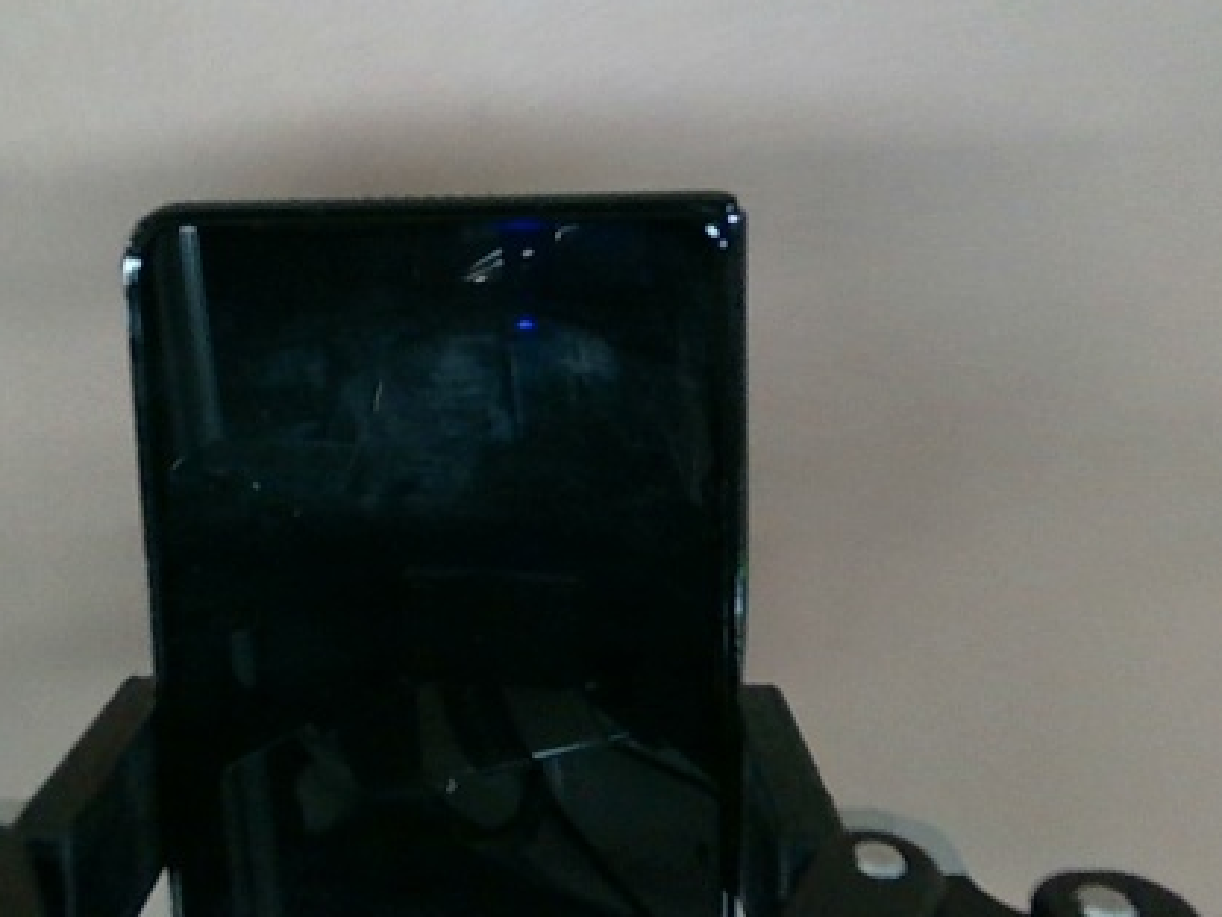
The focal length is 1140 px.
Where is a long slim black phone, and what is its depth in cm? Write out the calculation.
Location: (439, 427)
Endpoints: (151, 590), (741, 590)
Size in pixels = 741 − 151 = 590 px
Real size ≈ 7.1 cm
Depth = focal length × real size ÷ size in pixels = 1140 × 7.1 ÷ 590 = 13.7 cm
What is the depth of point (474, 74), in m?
0.210
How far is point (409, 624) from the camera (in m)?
0.136
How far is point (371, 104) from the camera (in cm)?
21.2
